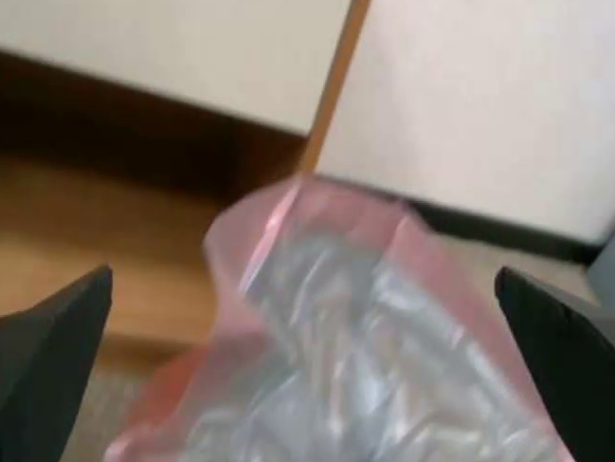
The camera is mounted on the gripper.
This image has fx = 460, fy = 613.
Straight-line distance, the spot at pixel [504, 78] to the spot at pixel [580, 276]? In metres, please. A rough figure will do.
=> I get 0.51m.
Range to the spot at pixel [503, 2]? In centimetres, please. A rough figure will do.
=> About 74cm.
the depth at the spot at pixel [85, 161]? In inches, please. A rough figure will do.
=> 23in, roughly.
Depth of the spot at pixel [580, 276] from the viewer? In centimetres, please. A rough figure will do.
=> About 112cm.
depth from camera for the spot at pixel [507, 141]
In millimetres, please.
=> Roughly 885mm.
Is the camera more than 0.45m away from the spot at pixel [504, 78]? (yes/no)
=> Yes.
